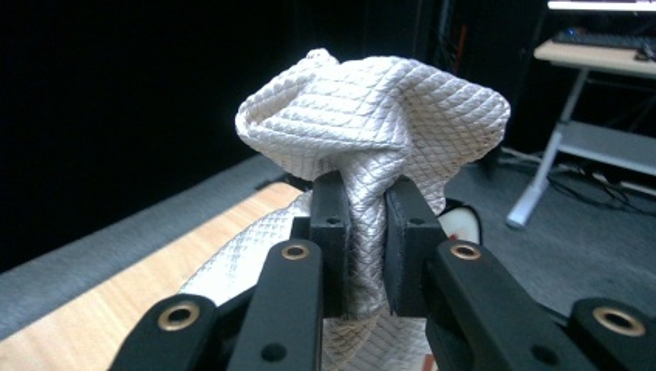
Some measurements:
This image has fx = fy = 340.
**Q: distance between the spot at (211,181) and the fabric at pixel (372,130)?**
I get 1.69 m.

**quick q: the fabric at pixel (372,130) farther from cam than the spot at (372,27)? Return a boolean.**
False

**What depth would a depth sensor at the camera report for the spot at (481,214)?**
Maybe 1.55 m.

**Depth comparison between the spot at (138,129) and the spot at (88,322): which is farther?**
The spot at (138,129) sits farther back.

